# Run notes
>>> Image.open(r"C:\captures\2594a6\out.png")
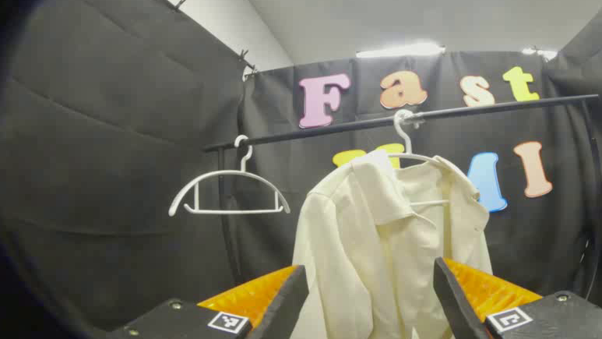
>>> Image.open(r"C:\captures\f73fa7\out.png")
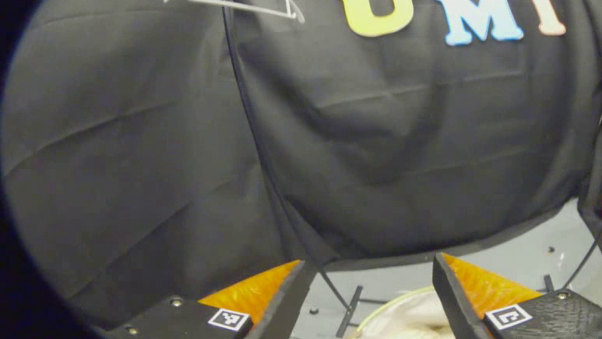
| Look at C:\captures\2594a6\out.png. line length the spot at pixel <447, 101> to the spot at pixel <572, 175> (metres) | 0.69 |
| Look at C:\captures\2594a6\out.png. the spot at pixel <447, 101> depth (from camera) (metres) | 0.76 |
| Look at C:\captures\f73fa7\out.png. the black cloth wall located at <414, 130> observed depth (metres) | 0.87 |
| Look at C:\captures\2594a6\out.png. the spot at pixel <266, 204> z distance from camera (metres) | 0.86 |
